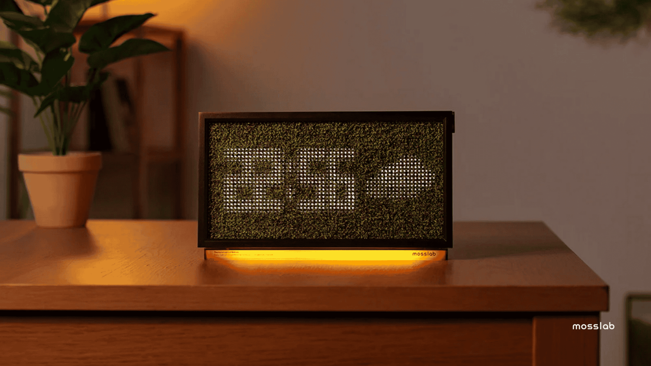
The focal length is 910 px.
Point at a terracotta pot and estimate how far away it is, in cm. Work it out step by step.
Location: (60, 186)
Endpoints: (58, 156), (64, 227)
Apparent span = √((64 − 58)² + (227 − 156)²) = 71 px
Physical span ≈ 9.3 cm
Depth = focal length × physical span / apparent span = 910 × 9.3 / 71 = 119.2 cm
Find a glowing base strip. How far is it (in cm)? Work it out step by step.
Location: (324, 255)
Endpoints: (207, 255), (443, 255)
Apparent span = 443 − 207 = 236 px
Physical span ≈ 25.3 cm
Depth = focal length × physical span / apparent span = 910 × 25.3 / 236 = 97.6 cm
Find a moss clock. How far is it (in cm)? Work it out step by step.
Location: (325, 179)
Endpoints: (200, 181), (450, 179)
Apparent span = √((450 − 200)² + (181 − 179)²) = 250 px
Physical span ≈ 26.7 cm
Depth = focal length × physical span / apparent span = 910 × 26.7 / 250 = 97.2 cm
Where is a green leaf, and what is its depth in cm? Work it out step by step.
Location: (124, 52)
Endpoints: (87, 61), (166, 47)
Apparent span = √((166 − 87)² + (61 − 47)²) = 80 px
Physical span ≈ 10.5 cm
Depth = focal length × physical span / apparent span = 910 × 10.5 / 80 = 119.4 cm
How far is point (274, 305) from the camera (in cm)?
86.6
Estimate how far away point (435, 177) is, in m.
0.969
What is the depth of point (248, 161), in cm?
97.6
